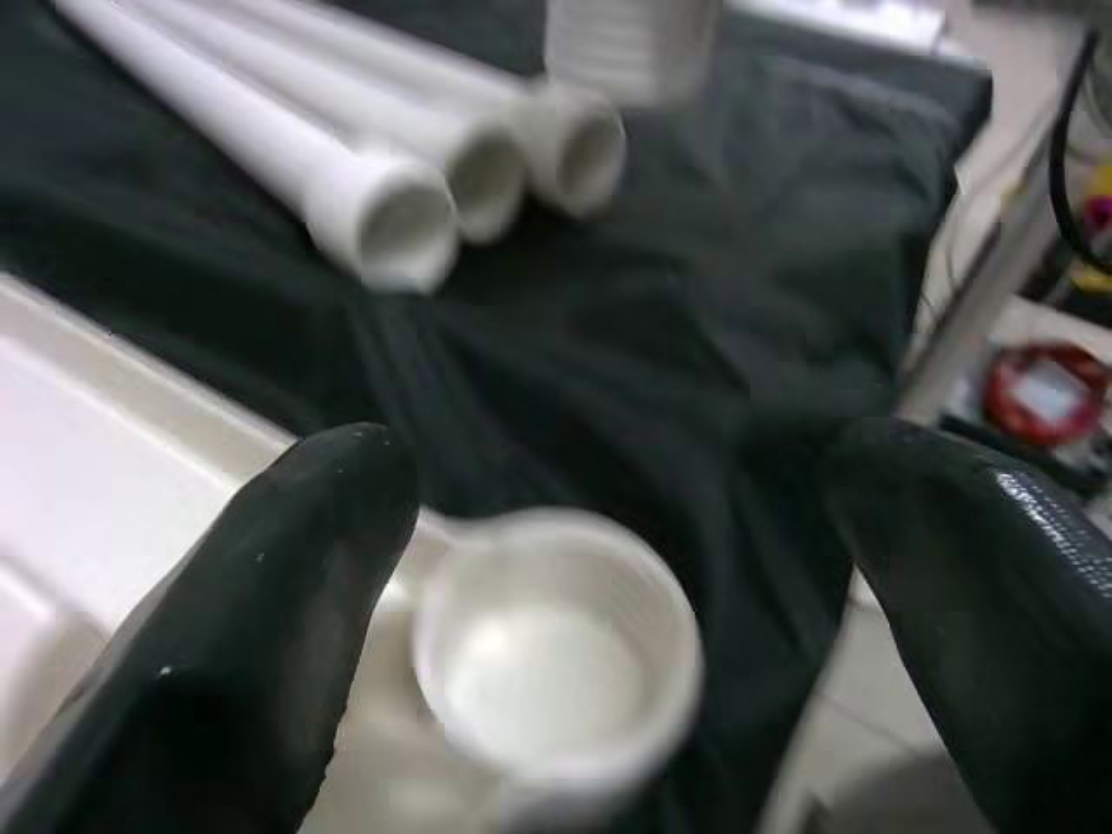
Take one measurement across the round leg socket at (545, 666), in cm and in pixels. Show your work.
Actual size ≈ 5.9 cm
Opposite edges: (444, 729), (678, 585)
Size in the image = √((678 - 444)² + (729 - 585)²) = 275 px
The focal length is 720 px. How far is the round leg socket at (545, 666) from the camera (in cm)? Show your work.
Depth = focal length × actual size / size in the image = 720 × 5.9 / 275 = 15.4 cm
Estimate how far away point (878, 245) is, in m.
0.33
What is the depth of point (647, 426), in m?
0.24
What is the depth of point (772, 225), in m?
0.33
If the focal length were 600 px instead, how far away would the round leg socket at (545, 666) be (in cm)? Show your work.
Depth = focal length × actual size / size in the image = 600 × 5.9 / 275 = 12.9 cm
